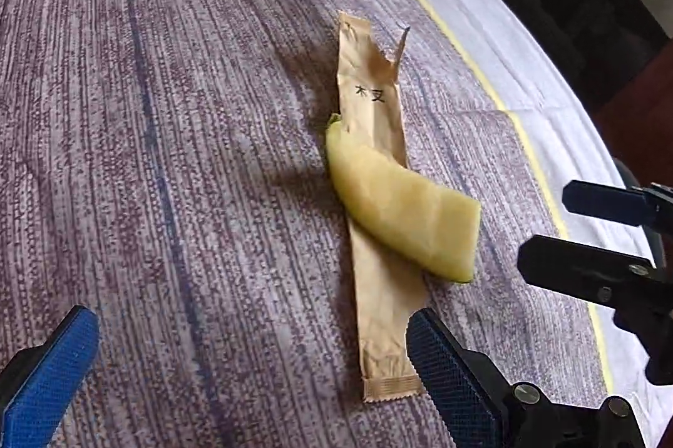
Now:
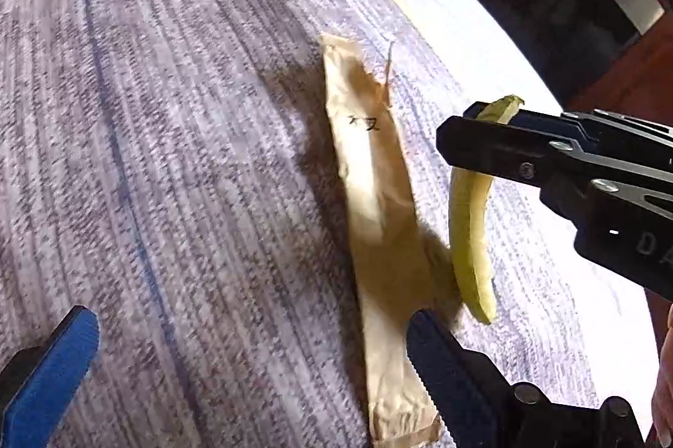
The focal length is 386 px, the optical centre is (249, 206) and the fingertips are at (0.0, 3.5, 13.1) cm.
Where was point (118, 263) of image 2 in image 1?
[140, 193]
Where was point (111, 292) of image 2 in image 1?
[131, 215]
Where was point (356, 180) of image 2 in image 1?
[358, 138]
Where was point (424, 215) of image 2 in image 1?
[424, 177]
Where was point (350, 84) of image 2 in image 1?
[361, 59]
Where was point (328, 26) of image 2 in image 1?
[344, 11]
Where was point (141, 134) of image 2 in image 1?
[169, 93]
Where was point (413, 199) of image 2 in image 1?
[412, 162]
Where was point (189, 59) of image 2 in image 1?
[215, 36]
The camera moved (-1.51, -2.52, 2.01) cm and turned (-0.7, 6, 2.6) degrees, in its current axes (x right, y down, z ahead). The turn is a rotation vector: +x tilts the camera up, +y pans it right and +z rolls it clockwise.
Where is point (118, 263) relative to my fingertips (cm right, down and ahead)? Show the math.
In image 1: (140, 193)
Lens distortion: small
Corrected for the turn = (140, 193) rotated by (0.7, -6, -2.6) degrees = (94, 194)
Parallax in y = 194 - 263 = -69 px
Pixels from centre = 194 - 206 = -12 px
Depth = (focal length × move down - pixels from centre × move ahead) / parallax = (386 × (-2.52) - (-12) × 2.01) / (-69) = (-972.72 - (-24.12)) / (-69) = -948.6 / (-69) = 13.7 cm
Right of the camera ≈ -4.9 cm
Down from the camera ≈ 2.2 cm
Offset = (right, down, depth) - fingertips = (-4.9, 2.2, 13.7) - (0.0, 3.5, 13.1) = (-4.9, -1.3, 0.6) cm
If I closed now, would that point be between the fingertips? maybe
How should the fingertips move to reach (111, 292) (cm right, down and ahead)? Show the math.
In image 1: (131, 215)
Lens distortion: small
Corrected for the turn = (131, 215) rotated by (0.7, -6, -2.6) degrees = (86, 217)
Parallax in y = 217 - 292 = -75 px
Pixels from centre = 217 - 206 = 11 px
Depth = (focal length × move down - pixels from centre × move ahead) / parallax = (386 × (-2.52) - 11 × 2.01) / (-75) = (-972.72 - 22.11) / (-75) = -994.83 / (-75) = 13.3 cm
Right of the camera ≈ -5.1 cm
Down from the camera ≈ 3.2 cm
Offset = (right, down, depth) - fingertips = (-5.1, 3.2, 13.3) - (0.0, 3.5, 13.1) = (-5.1, -0.3, 0.2) cm
If I closed now, would that point be between the fingertips? no
